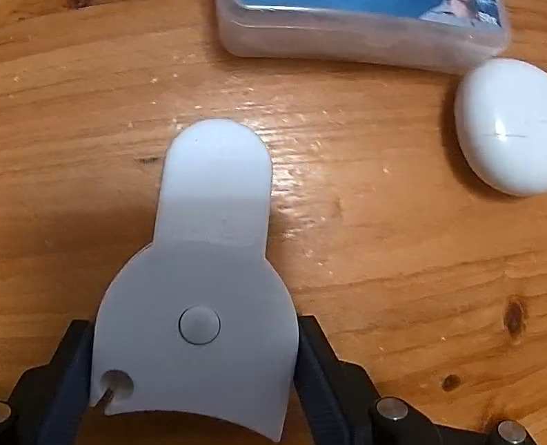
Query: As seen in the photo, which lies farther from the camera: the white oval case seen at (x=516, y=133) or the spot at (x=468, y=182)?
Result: the spot at (x=468, y=182)
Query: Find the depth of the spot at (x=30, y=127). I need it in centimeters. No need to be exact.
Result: 11 cm
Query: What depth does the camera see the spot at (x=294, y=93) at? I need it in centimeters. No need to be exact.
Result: 13 cm
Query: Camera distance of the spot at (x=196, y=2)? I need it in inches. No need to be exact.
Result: 5 in
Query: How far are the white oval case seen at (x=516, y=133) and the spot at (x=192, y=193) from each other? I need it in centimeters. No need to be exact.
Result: 10 cm
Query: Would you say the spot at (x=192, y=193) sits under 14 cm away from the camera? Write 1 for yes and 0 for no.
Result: 1
